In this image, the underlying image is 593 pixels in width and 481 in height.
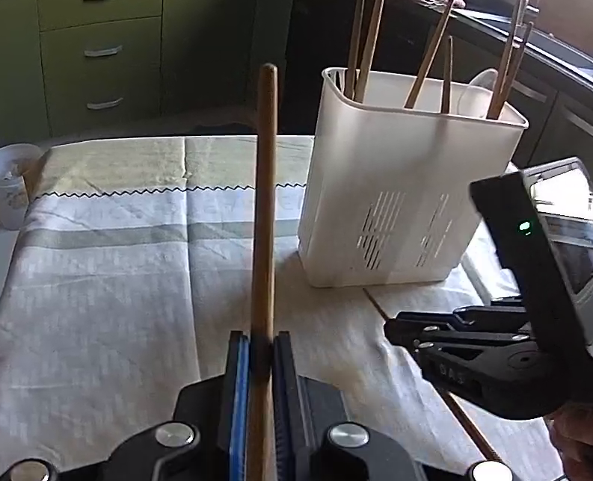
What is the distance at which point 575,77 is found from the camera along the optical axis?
2.708 ft

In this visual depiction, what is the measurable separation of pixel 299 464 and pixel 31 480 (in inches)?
1.84

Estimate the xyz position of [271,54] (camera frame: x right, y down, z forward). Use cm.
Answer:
(-9.2, -73.4, 171.6)

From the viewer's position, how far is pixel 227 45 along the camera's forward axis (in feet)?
5.79

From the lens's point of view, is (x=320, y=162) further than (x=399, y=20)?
No

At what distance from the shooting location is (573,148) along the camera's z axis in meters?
0.86

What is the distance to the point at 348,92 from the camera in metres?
0.29

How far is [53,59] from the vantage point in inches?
54.38

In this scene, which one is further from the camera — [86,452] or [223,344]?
[223,344]

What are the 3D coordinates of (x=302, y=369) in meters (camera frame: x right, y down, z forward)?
(0.005, 0.086, 0.299)

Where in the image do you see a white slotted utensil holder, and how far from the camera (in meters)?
(400, 193), 0.303 meters

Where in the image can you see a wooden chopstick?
[265, 208]

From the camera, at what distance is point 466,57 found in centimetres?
102.6

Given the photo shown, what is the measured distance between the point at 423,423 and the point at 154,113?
1770 millimetres

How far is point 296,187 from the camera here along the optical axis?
456mm

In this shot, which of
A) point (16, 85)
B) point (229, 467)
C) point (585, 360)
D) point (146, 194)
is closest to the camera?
point (229, 467)

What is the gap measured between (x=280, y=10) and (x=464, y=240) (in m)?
1.50

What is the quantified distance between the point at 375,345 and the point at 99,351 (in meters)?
0.19

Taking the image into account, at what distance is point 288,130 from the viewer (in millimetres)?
1801
